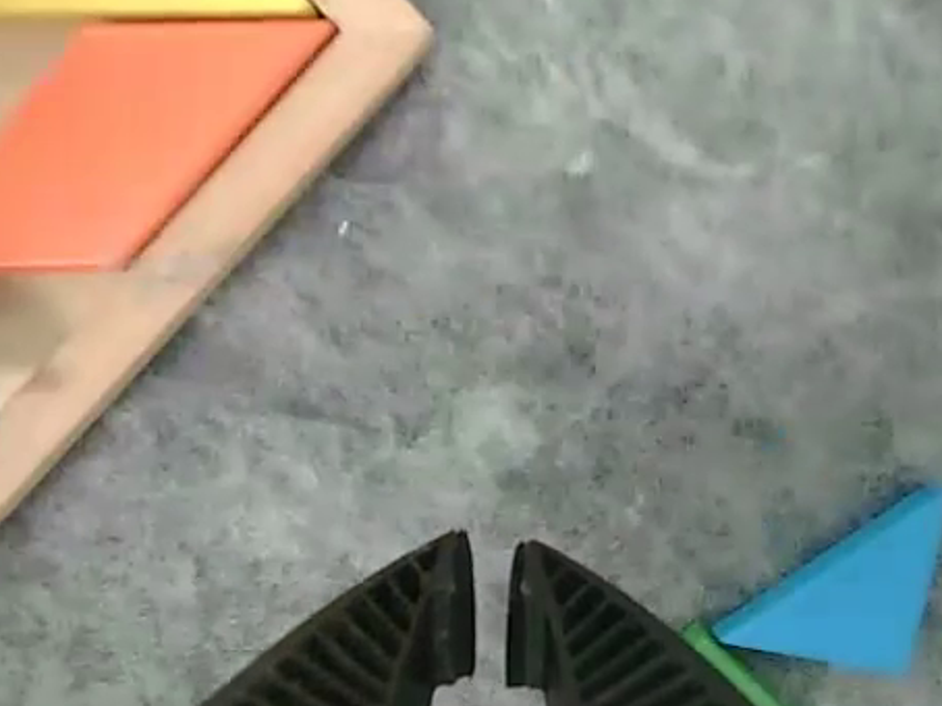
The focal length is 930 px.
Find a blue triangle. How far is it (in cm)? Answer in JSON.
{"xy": [849, 594], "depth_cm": 16.3}
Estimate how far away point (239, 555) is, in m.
0.160
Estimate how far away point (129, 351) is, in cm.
14.4
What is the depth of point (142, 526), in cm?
15.8
